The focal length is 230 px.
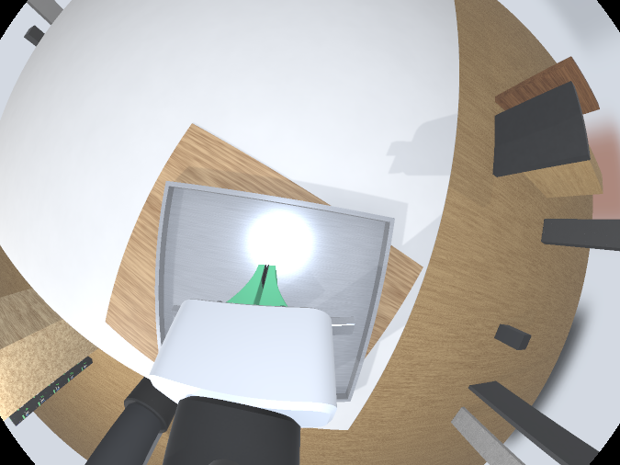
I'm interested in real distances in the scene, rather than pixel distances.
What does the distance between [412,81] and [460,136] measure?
1274 millimetres

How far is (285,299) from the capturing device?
0.254 m

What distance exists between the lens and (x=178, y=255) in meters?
0.238

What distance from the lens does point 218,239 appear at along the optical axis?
0.243 metres

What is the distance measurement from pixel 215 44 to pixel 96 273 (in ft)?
1.247

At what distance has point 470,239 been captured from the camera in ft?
3.895

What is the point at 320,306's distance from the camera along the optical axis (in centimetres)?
25.9

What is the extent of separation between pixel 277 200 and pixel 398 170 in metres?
0.156

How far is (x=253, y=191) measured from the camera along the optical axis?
24.8 cm

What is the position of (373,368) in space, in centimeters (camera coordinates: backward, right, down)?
(-27.6, 9.0, 19.6)

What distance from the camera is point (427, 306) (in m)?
1.170

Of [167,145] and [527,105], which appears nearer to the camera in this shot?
[167,145]

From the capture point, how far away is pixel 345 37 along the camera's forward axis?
0.251m

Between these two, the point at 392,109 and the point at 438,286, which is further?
the point at 438,286

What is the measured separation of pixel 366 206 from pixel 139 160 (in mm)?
302

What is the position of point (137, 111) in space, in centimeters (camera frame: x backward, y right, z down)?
(-22.4, -24.7, -17.0)
